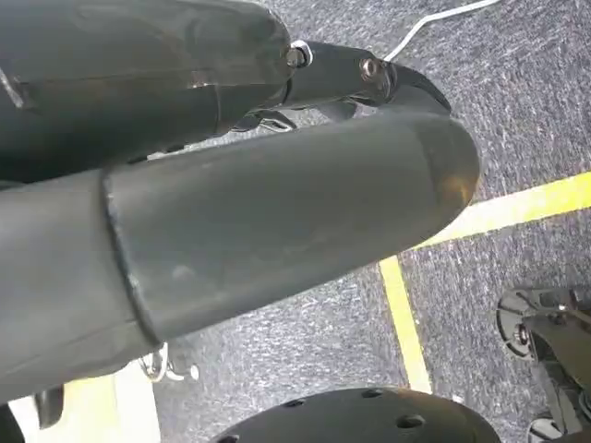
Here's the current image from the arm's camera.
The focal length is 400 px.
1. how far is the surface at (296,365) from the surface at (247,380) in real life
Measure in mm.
Around 221 mm.
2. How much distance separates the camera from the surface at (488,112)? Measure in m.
Around 0.600 m.
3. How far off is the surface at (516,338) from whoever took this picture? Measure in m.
Around 0.535 m.
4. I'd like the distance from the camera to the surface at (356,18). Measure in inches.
Around 32.1 in.
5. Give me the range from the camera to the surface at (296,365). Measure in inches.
Around 37.3 in.
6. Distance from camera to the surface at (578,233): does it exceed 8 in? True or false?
True.
